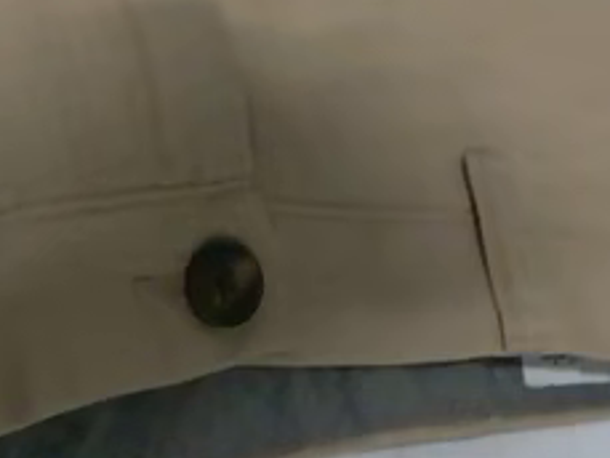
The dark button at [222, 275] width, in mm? ~17mm
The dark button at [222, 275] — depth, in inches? ~8.5in
